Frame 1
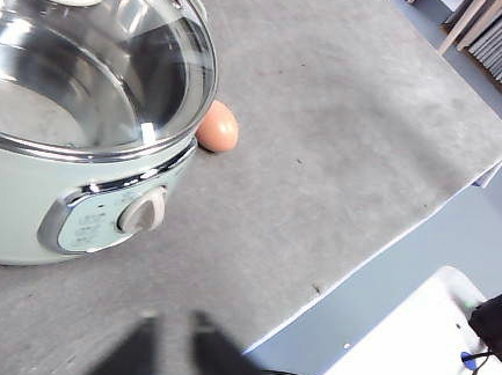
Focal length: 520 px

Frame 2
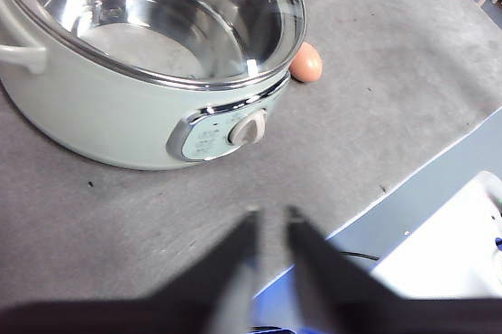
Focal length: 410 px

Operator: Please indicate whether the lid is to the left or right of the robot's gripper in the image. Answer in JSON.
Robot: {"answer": "left"}
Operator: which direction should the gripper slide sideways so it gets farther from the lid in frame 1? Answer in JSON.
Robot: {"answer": "right"}
